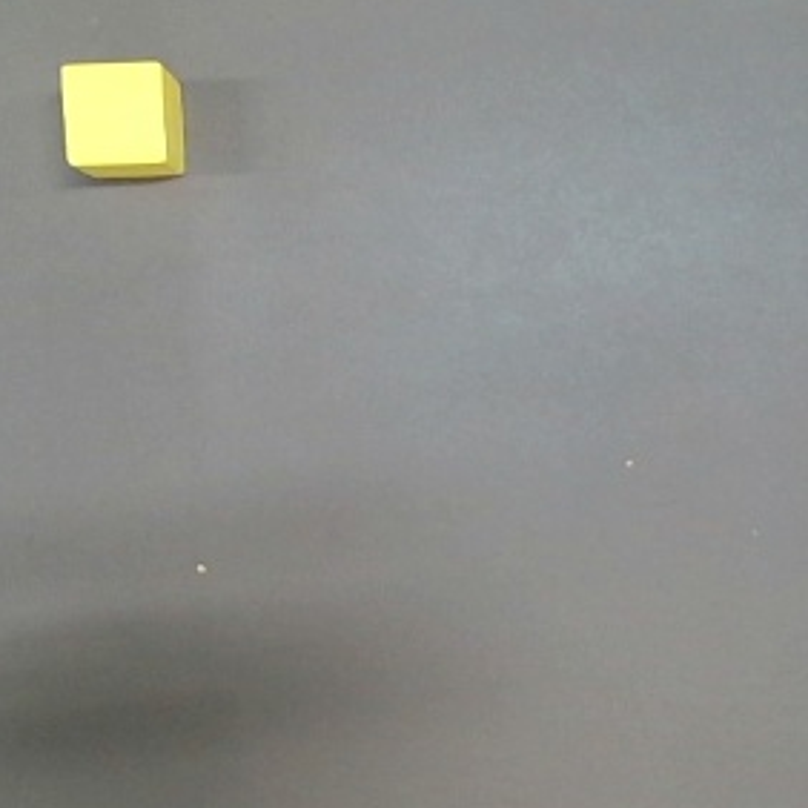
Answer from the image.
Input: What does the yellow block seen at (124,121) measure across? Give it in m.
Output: 0.056
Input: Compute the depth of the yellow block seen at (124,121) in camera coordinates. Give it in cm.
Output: 54.0
